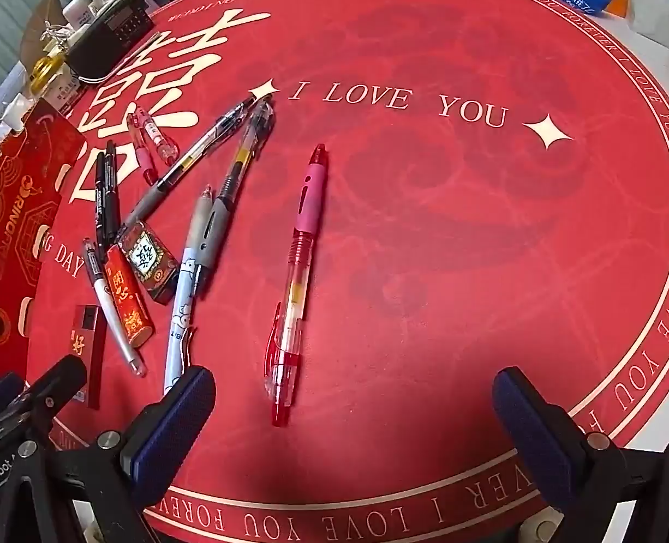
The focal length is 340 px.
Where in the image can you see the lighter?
(89,351)

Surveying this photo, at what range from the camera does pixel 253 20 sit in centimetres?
28.2

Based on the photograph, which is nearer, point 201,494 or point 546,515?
point 546,515

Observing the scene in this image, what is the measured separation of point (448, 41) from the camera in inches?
7.61

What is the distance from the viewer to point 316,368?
142 millimetres

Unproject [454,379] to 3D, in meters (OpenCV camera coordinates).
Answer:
(0.048, 0.044, 0.124)

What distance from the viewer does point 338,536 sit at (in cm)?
11.2

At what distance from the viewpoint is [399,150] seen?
0.17 metres

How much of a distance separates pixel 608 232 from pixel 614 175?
39 millimetres

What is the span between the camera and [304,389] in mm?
140

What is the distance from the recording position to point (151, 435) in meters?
0.07

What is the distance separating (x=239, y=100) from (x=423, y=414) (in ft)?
0.78

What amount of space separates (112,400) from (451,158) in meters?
0.24

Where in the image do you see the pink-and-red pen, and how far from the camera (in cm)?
[294,281], 15.1 cm

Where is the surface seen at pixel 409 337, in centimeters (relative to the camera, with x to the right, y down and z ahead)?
(3.1, 2.8, 13.5)

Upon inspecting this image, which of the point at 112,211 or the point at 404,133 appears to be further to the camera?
the point at 112,211

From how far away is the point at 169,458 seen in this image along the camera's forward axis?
0.07 metres

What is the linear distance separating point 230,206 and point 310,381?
0.10m

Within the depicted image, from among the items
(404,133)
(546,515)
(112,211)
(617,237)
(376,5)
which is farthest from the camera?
(376,5)
